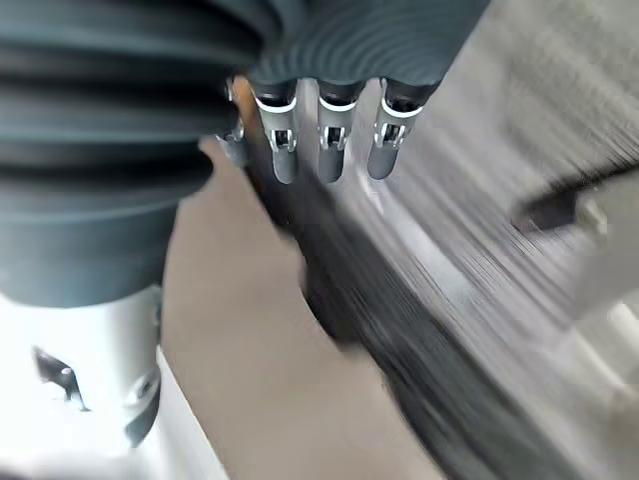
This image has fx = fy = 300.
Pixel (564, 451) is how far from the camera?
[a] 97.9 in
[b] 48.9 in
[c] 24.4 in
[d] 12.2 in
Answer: d
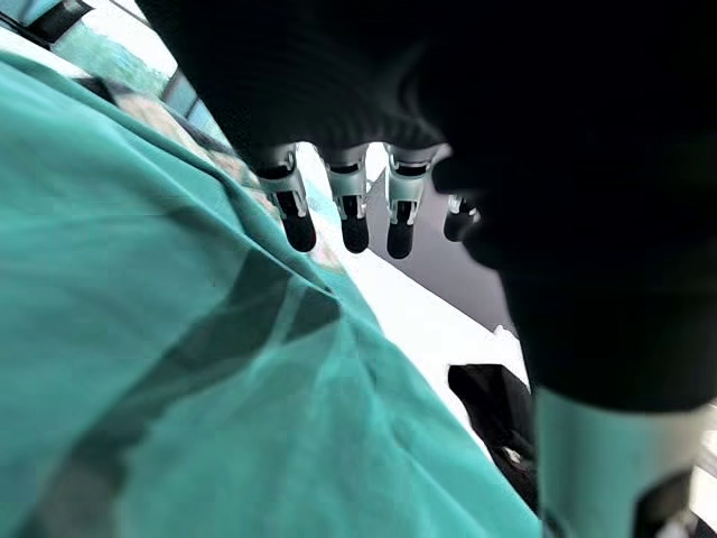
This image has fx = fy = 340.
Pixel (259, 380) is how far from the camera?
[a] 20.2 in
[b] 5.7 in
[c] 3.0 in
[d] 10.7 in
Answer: b
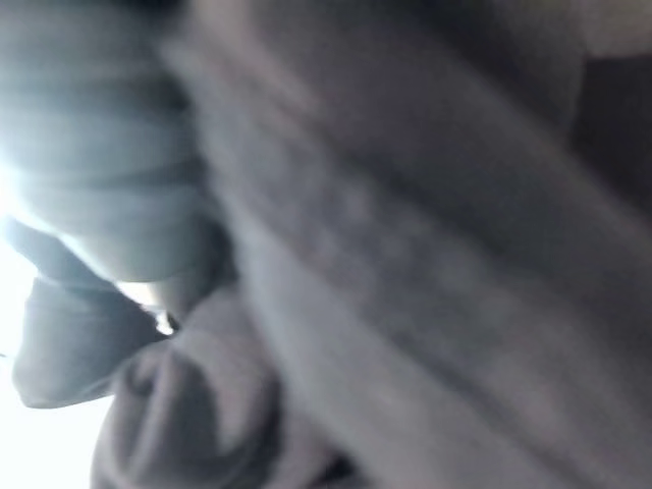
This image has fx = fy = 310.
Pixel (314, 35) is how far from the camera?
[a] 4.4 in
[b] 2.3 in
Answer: b
